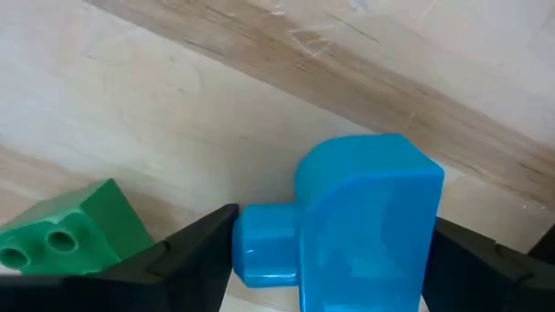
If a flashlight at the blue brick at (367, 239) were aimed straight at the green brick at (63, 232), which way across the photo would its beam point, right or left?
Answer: left
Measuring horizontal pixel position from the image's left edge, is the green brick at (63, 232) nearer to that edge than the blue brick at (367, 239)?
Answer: yes
